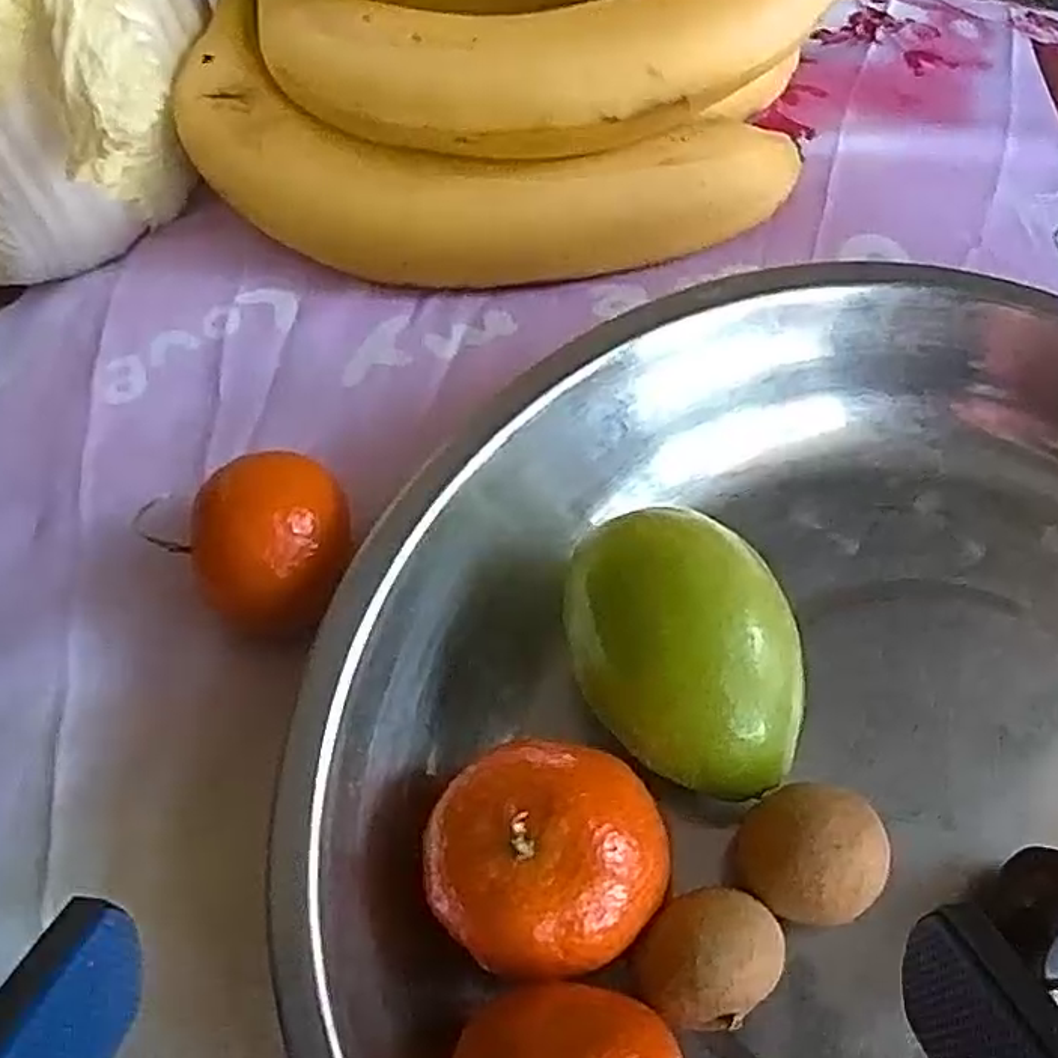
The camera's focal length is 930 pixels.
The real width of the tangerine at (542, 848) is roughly 3.9 centimetres.
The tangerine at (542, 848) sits 13.8 centimetres from the camera.
